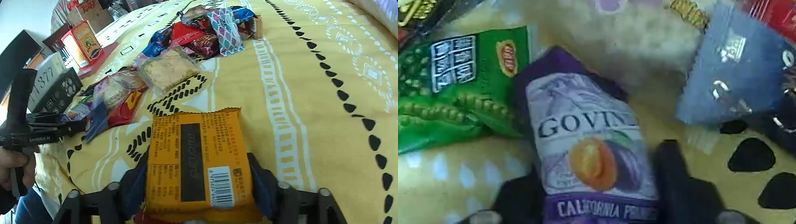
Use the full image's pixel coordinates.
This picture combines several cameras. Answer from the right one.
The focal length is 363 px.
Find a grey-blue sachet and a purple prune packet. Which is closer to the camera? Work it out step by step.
Grey-blue sachet: at (780, 97), depth ≈ 11.9 cm
Purple prune packet: at (591, 156), depth ≈ 9.3 cm
Compare the depths: 9.3 < 11.9
Closer to the camera: purple prune packet
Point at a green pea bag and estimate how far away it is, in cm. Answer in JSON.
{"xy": [444, 97], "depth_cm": 12.1}
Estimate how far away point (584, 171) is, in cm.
9.0
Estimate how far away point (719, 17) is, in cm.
12.9
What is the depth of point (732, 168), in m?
0.115
